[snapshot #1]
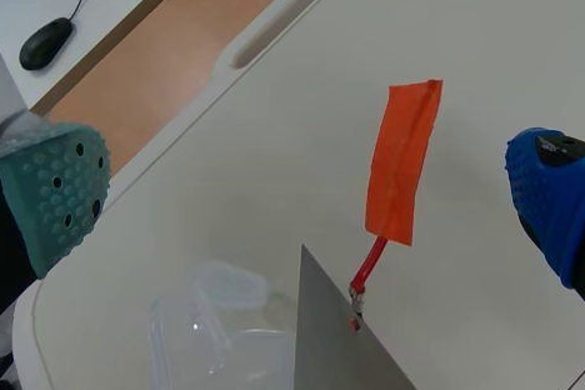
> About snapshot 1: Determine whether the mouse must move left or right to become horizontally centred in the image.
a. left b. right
b
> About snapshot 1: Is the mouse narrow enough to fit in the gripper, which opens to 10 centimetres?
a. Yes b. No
a
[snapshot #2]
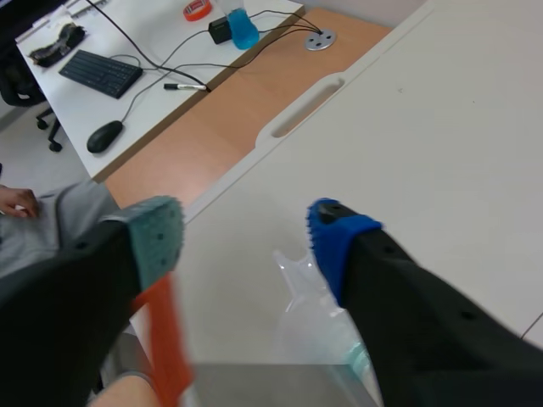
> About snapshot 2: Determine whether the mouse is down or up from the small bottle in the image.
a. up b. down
b
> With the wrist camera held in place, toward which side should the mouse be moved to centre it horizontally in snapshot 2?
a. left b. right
b
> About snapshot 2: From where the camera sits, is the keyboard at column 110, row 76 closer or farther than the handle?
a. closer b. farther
b
